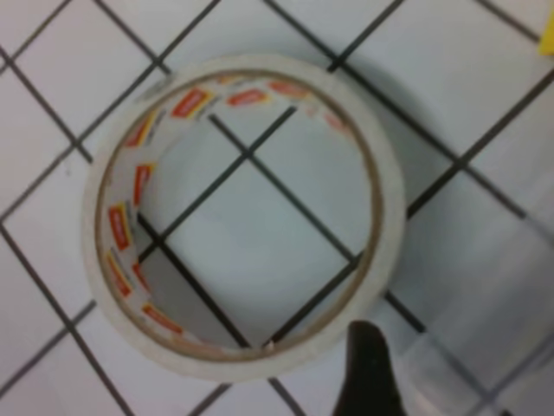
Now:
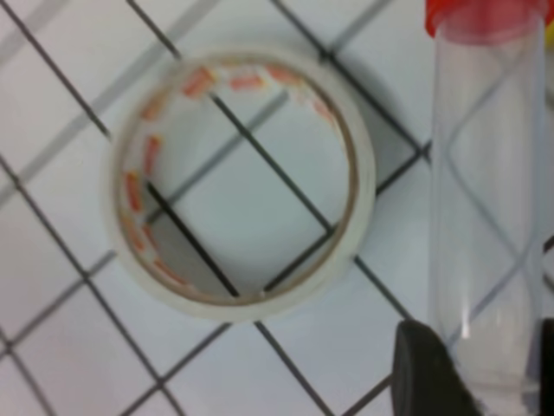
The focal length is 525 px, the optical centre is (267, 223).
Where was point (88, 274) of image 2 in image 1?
[72, 323]
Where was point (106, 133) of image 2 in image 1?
[91, 165]
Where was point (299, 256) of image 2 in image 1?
[314, 296]
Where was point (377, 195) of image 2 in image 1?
[409, 218]
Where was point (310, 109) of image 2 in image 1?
[321, 123]
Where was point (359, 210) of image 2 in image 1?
[384, 239]
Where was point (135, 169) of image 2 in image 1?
[123, 202]
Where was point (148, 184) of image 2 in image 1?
[139, 217]
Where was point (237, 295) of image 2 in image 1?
[244, 343]
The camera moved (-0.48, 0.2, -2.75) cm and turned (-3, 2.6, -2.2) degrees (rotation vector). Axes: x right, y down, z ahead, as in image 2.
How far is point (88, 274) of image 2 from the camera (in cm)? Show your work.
Same point in image 1: (72, 323)
Lens distortion: small
Corrected for the turn = (72, 323) rotated by (3, -2.6, 2.2) degrees = (43, 288)
Disparity in x = 43 - 88 = -45 px
Pixels from centre = 43 - 267 = -224 px
Depth = (focal length * move right - pixels from centre * move ahead) / disparity = (525 * (-0.48) - (-224) * (-2.75)) / (-45) = (-252 - 616) / (-45) = -868 / (-45) = 19.3 cm
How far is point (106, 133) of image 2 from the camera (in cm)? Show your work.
Same point in image 1: (91, 165)
Lens distortion: small
Corrected for the turn = (91, 165) rotated by (3, -2.6, 2.2) degrees = (66, 128)
Disparity in x = 66 - 106 = -40 px
Pixels from centre = 66 - 267 = -201 px
Depth = (focal length * move right - pixels from centre * move ahead) / disparity = (525 * (-0.48) - (-201) * (-2.75)) / (-40) = (-252 - 552.75) / (-40) = -804.75 / (-40) = 20.1 cm
